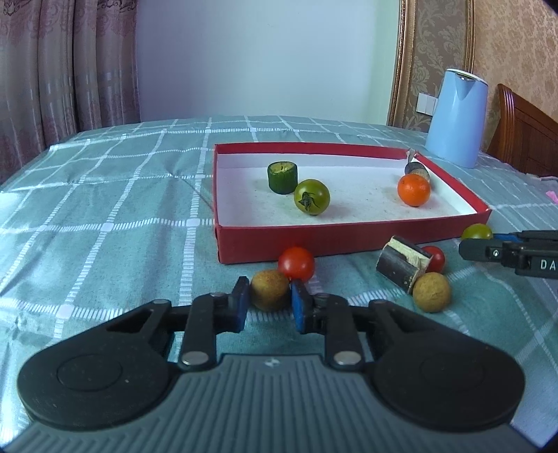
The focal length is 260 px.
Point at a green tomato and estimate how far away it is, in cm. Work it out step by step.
Position in the image: (310, 194)
Opposite edges: (298, 185), (326, 209)
Size in pixels = sqrt((326 - 298)^2 + (209 - 185)^2) = 37 px
True size: about 3.4 cm
Depth = focal length * true size / size in pixels = 260 * 3.4 / 37 = 23.9 cm
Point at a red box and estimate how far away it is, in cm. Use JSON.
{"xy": [359, 203], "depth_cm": 28.0}
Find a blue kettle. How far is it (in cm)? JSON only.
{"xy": [454, 137], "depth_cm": 48.1}
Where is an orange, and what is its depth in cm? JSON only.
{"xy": [413, 189], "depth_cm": 27.5}
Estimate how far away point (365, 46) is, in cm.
91.1
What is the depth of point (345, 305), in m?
0.095
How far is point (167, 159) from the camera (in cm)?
36.0
